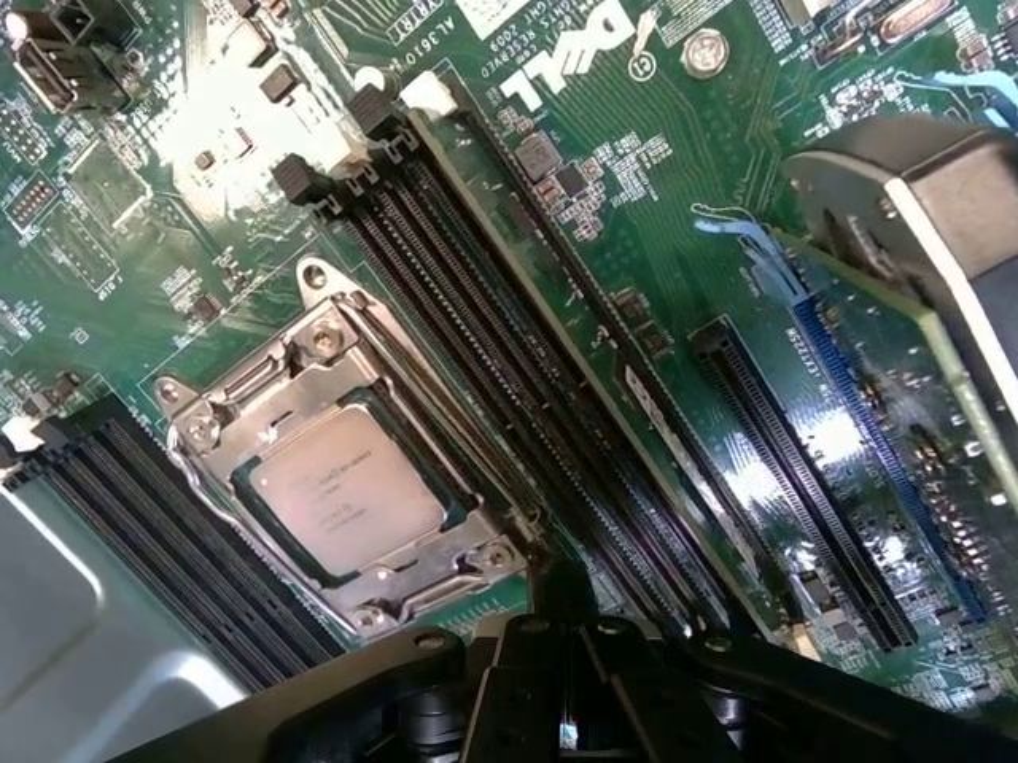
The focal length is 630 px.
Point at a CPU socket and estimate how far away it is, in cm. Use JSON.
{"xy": [334, 449], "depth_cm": 15.4}
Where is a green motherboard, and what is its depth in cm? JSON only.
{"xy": [648, 118], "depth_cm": 12.2}
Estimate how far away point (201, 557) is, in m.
0.184
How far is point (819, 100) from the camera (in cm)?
11.5
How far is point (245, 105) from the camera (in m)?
0.134
